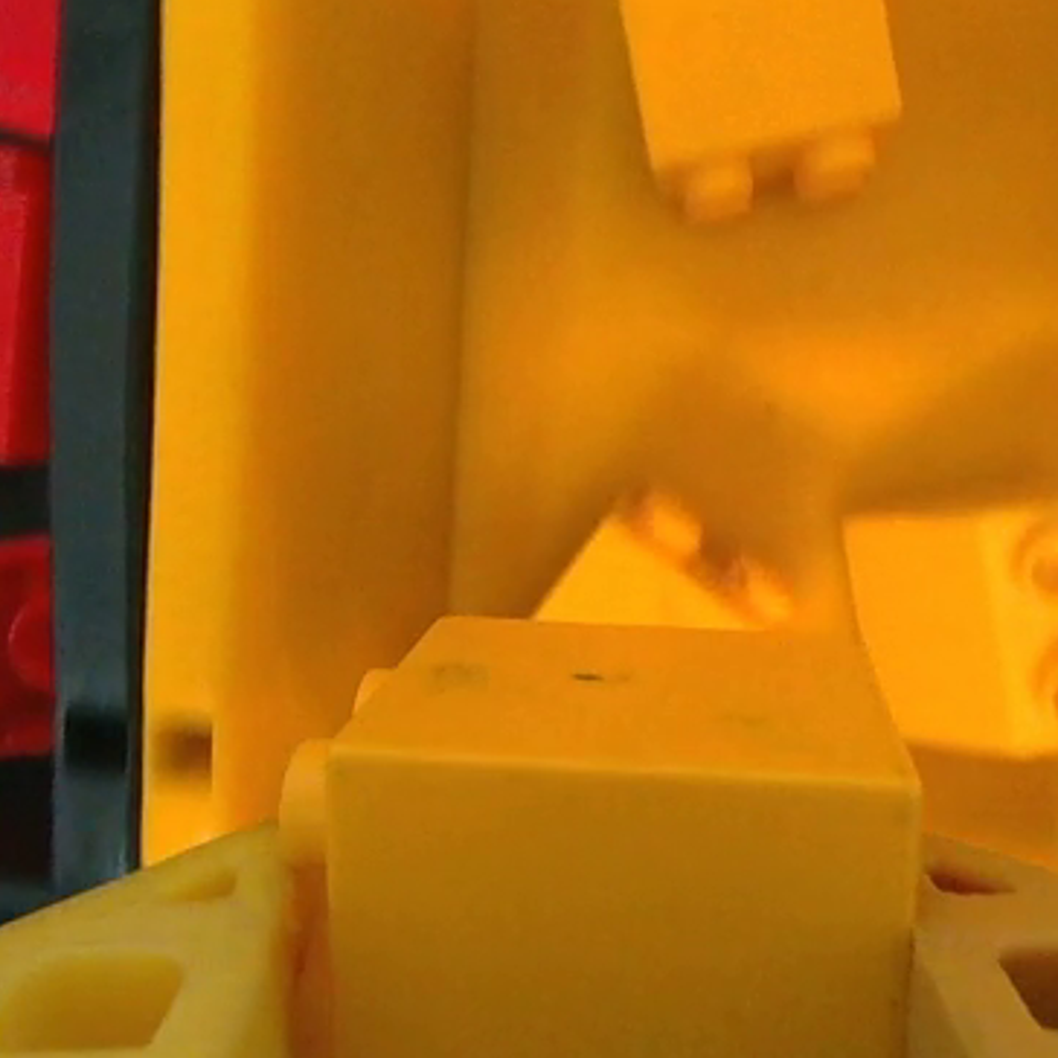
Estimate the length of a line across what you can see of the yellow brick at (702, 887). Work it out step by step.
Physical span ≈ 3.6 cm
Endpoints: (329, 887), (914, 887)
Span in pixels = 914 - 329 = 585 px
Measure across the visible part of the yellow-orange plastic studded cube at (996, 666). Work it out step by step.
Physical span ≈ 3.3 cm
Endpoints: (979, 508), (1006, 757)
Span in pixels = √((1006 - 979)² + (757 - 508)²) = 250 px
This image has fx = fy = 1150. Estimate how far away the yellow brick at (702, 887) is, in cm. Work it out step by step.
Depth = focal length × physical span / span in pixels = 1150 × 3.6 / 585 = 7.1 cm
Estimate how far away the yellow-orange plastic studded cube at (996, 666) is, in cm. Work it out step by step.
Depth = focal length × physical span / span in pixels = 1150 × 3.3 / 250 = 15.2 cm
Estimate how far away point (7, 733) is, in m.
0.175
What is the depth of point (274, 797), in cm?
12.0
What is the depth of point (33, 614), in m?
0.176
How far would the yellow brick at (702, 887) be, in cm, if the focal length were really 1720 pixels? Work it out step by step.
Depth = focal length × physical span / span in pixels = 1720 × 3.6 / 585 = 10.6 cm
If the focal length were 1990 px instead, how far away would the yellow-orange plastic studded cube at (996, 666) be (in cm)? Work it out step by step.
Depth = focal length × physical span / span in pixels = 1990 × 3.3 / 250 = 26.3 cm
